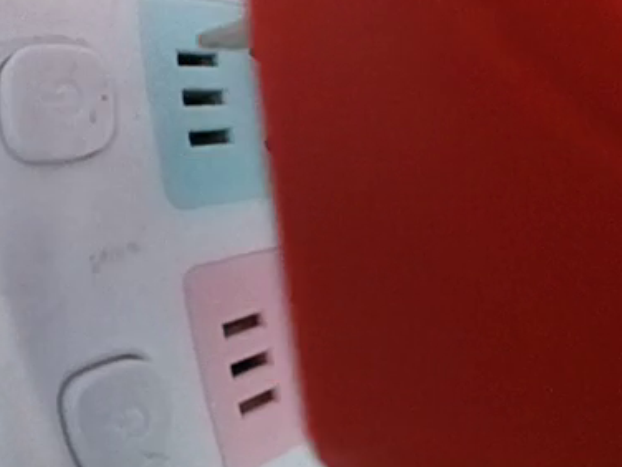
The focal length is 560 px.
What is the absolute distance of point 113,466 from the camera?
0.069 meters

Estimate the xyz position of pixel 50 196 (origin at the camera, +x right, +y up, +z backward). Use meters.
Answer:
(-0.034, 0.006, -0.067)

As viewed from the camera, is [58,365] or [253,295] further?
[253,295]

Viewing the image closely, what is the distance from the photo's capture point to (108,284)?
0.235 feet

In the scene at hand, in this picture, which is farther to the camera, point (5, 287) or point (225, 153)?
point (225, 153)

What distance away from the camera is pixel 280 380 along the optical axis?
88 mm

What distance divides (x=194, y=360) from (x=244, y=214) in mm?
23

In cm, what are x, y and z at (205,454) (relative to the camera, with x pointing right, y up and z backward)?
(-1.6, -3.3, -7.8)

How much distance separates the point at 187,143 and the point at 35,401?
4.2cm

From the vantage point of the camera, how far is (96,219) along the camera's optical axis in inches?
2.80

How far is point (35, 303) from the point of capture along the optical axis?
0.065 metres

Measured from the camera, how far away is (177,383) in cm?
7.7

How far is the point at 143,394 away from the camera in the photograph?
0.239 ft

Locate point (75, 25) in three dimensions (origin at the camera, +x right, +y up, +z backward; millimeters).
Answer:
(-32, 30, -70)

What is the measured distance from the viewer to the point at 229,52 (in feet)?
0.283

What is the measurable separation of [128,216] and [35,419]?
3.0 centimetres

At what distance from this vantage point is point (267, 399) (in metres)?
0.086

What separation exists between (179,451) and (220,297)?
2.4 cm
